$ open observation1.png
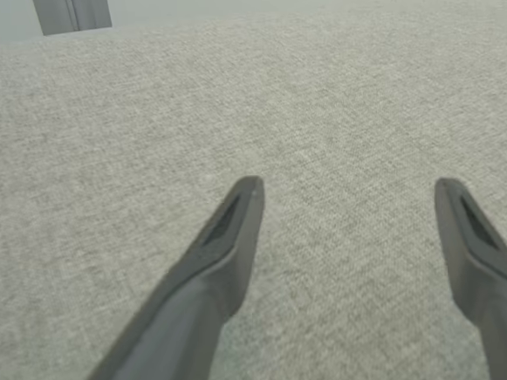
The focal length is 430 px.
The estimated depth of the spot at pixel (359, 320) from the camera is 0.106m.
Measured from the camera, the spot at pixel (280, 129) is 0.167m away.
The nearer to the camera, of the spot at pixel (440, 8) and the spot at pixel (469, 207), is the spot at pixel (469, 207).
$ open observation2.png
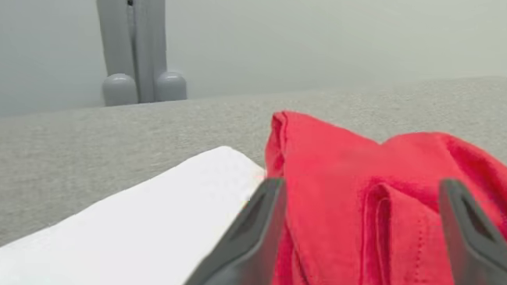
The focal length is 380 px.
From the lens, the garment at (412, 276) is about 0.129m away.
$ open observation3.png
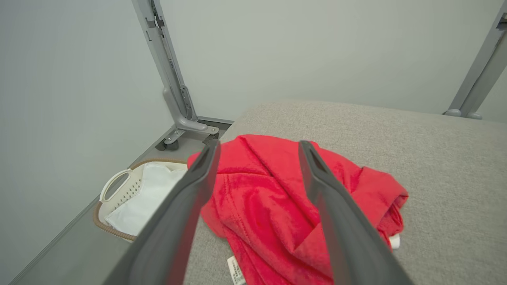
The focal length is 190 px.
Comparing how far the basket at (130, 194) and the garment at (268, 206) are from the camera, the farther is the basket.
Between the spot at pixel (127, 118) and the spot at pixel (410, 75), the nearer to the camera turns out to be the spot at pixel (410, 75).
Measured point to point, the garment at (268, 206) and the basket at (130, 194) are 0.584m apart.
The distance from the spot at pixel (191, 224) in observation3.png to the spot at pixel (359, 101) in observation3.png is 0.696m.
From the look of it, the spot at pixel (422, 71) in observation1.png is 0.209m from the camera.
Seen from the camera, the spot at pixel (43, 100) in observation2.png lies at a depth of 0.564m.
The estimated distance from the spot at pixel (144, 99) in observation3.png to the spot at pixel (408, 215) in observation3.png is 0.806m.
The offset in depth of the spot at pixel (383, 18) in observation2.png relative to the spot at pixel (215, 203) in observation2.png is 0.452m.
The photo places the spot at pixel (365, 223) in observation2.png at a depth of 0.142m.
